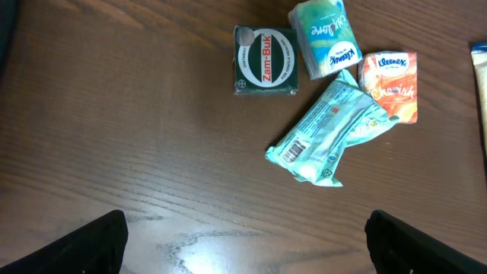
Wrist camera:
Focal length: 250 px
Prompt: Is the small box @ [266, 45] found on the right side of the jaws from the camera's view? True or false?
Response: True.

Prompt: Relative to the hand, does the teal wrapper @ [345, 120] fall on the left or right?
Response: Right.

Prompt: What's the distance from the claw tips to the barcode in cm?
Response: Roughly 16.0 cm.

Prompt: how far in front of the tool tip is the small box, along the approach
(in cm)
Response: Roughly 18.2 cm.

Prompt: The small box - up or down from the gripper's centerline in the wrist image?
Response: Up.

